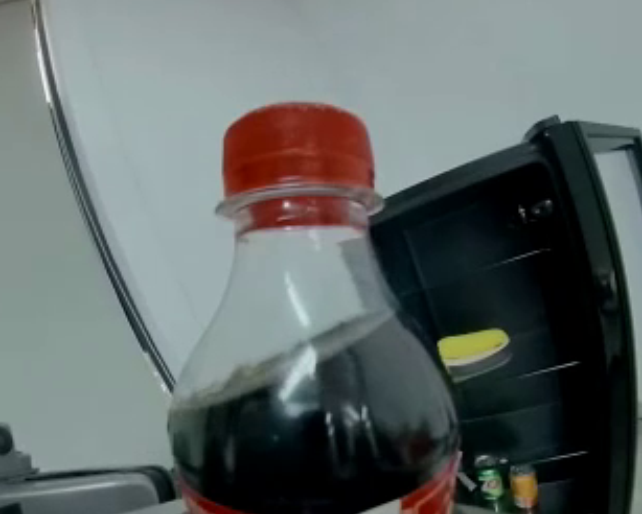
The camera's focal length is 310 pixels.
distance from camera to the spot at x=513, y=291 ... 680 mm.
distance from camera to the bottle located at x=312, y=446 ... 38 mm.
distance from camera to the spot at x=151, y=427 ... 795 mm.
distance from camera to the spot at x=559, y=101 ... 814 mm.
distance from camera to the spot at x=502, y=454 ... 717 mm.
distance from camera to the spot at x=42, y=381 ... 679 mm.
